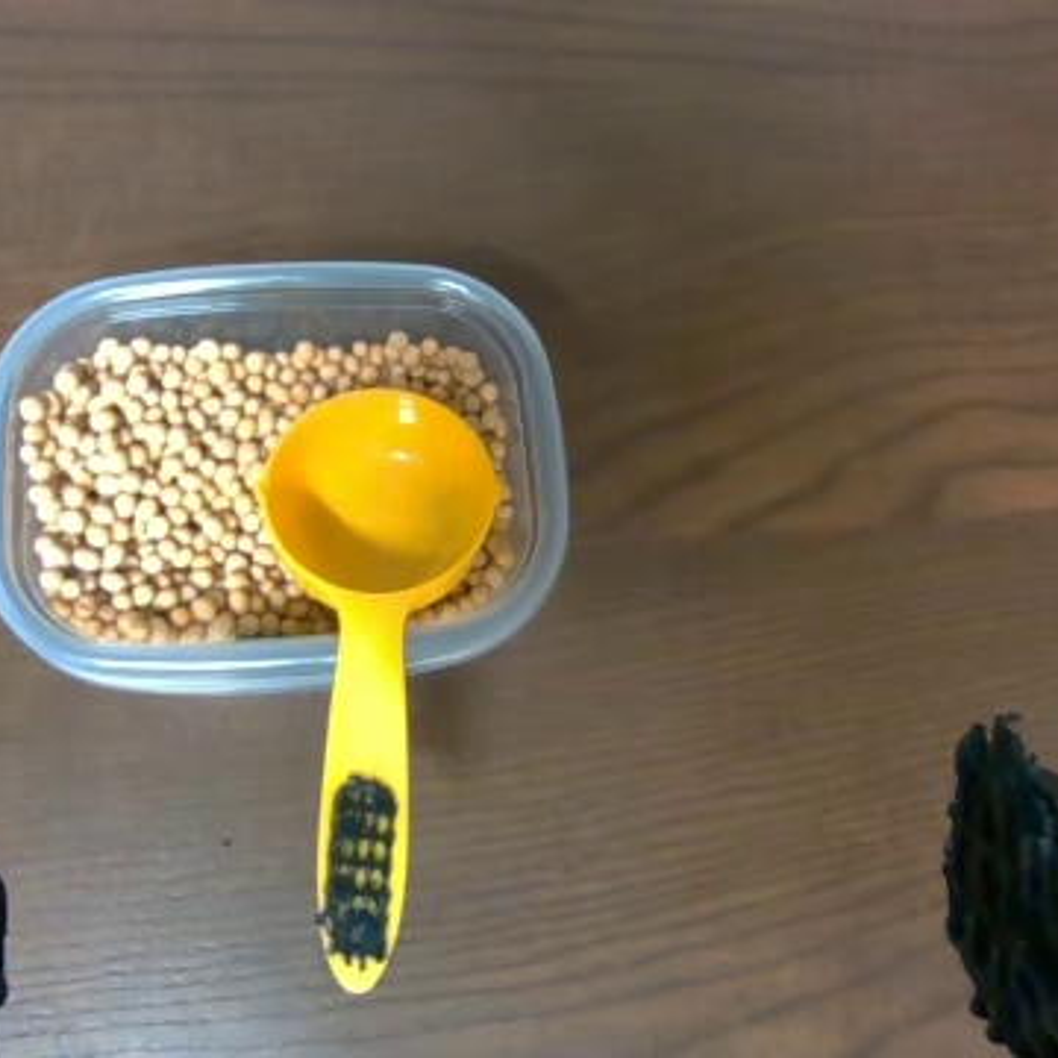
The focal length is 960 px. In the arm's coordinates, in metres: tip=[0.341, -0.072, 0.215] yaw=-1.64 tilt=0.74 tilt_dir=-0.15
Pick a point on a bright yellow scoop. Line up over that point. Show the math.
Bright yellow scoop: at (377, 489)
Spot straight below the gripper: (393, 845)
Gap right in the image ~ -0.007 m
Gap up in the image ~ 0.097 m
Image right, in the arm's axes = (cos(yaw), sin(yaw)) = (cos(-1.64), sin(-1.64)) = (-0.069, -0.998)
Image up, in the arm's axes = (-sin(yaw), cos(yaw)) = (0.998, -0.069)
Move = gap right * image right + gap up * image up = -0.007 * (-0.069, -0.998) + 0.097 * (0.998, -0.069) = (0.097, 0.000) m
Goal = tip + move = (0.341, -0.072) + (0.097, 0.000) = (0.438, -0.072) m
Distance to move = sqrt(0.097**2 + 0.000**2) = 0.097 m
Lined up to begin with (within 0.02 m)? 0.097 >= 0.02, so no
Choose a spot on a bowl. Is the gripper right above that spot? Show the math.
Bowl: at (333, 304)
Spot straight below the gripper: (393, 845)
Gap right in the image ~ -0.022 m
Gap up in the image ~ 0.152 m
Image right, in the arm's axes = (cos(yaw), sin(yaw)) = (cos(-1.64), sin(-1.64)) = (-0.069, -0.998)
Image up, in the arm's axes = (-sin(yaw), cos(yaw)) = (0.998, -0.069)
Move = gap right * image right + gap up * image up = -0.022 * (-0.069, -0.998) + 0.152 * (0.998, -0.069) = (0.153, 0.011) m
Goal = tip + move = (0.341, -0.072) + (0.153, 0.011) = (0.494, -0.061) m
Distance to move = sqrt(0.153**2 + 0.011**2) = 0.153 m
Lined up (within 0.02 m)? 0.153 >= 0.02, so no
